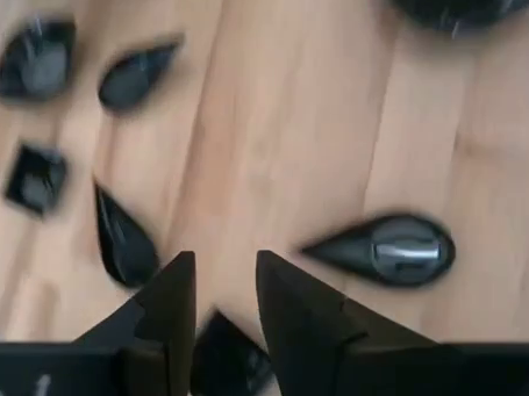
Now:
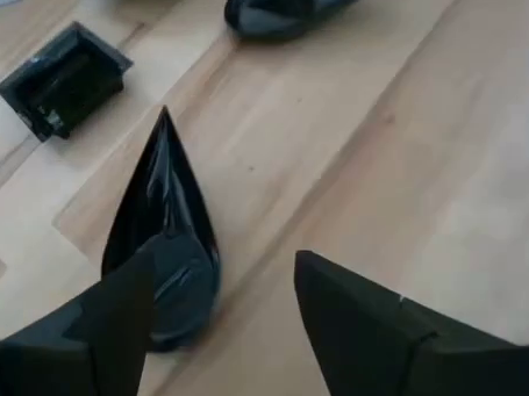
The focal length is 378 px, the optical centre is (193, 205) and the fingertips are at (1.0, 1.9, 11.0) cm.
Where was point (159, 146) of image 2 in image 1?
[101, 200]
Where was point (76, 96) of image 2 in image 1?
[44, 182]
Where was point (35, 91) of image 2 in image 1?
[20, 187]
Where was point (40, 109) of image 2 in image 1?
[28, 197]
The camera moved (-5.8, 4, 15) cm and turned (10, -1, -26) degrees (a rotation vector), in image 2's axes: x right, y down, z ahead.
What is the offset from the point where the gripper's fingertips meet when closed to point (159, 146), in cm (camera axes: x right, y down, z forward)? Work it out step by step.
Same point in image 1: (101, 200)
Lens distortion: small
Corrected for the turn = (101, 200) rotated by (-10, 1, 26) degrees = (104, 225)
Disparity in y = 225 − 146 = 79 px
Pixels from centre = 225 − 205 = 20 px
Depth = (focal length × move down − pixels from centre × move ahead) ÷ disparity = (378 × 4 − 20 × 15) ÷ 79 = (1512 − 300) ÷ 79 = 1212 ÷ 79 = 15.3 cm
Right of the camera = (x − centre x) × depth ÷ focal length = (159 − 193) × 15.3 ÷ 378 = -1.4 cm
Down from the camera = (y − centre y) × depth ÷ focal length = (146 − 205) × 15.3 ÷ 378 = -2.4 cm
Offset = (right, down, depth) − fingertips = (-1.4, -2.4, 15.3) − (1.0, 1.9, 11.0) = (-2.4, -4.3, 4.3) cm
Is that point where the fingertips would close? no
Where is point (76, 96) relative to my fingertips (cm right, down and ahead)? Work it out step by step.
Same point in image 1: (44, 182)
Lens distortion: small
Corrected for the turn = (44, 182) rotated by (-10, 1, 26) degrees = (63, 185)
Disparity in y = 185 − 96 = 89 px
Pixels from centre = 185 − 205 = -20 px
Depth = (focal length × move down − pixels from centre × move ahead) ÷ disparity = (378 × 4 − (-20) × 15) ÷ 89 = (1512 − (-300)) ÷ 89 = 1812 ÷ 89 = 20.4 cm
Right of the camera = (x − centre x) × depth ÷ focal length = (76 − 193) × 20.4 ÷ 378 = -6.3 cm
Down from the camera = (y − centre y) × depth ÷ focal length = (96 − 205) × 20.4 ÷ 378 = -5.9 cm
Offset = (right, down, depth) − fingertips = (-6.3, -5.9, 20.4) − (1.0, 1.9, 11.0) = (-7.3, -7.8, 9.4) cm
Is that point where the fingertips would close? no
